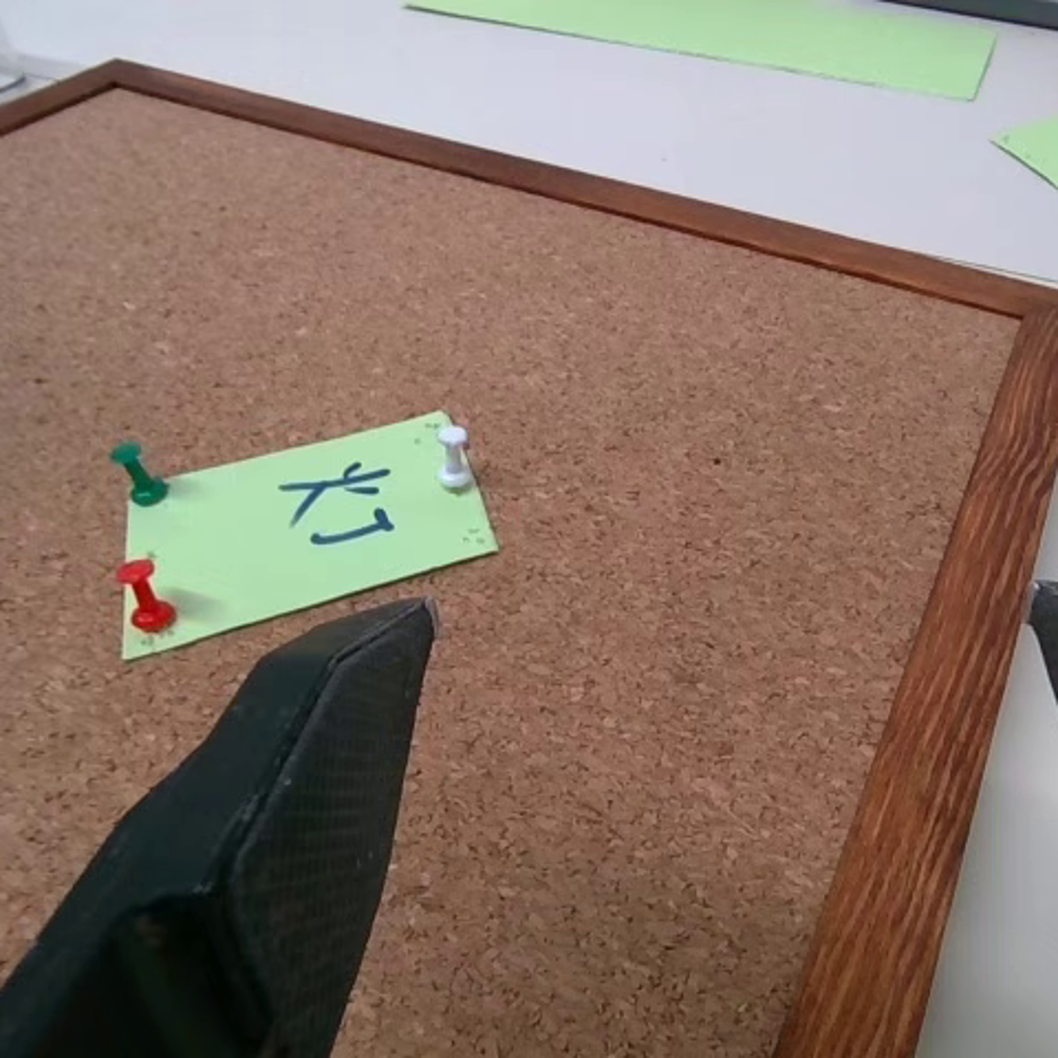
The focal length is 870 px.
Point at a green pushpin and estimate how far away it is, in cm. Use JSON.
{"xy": [139, 472], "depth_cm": 18.8}
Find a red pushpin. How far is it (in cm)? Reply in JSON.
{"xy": [144, 594], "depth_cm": 16.4}
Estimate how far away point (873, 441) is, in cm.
21.0
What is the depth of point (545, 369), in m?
0.226
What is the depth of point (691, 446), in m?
0.207
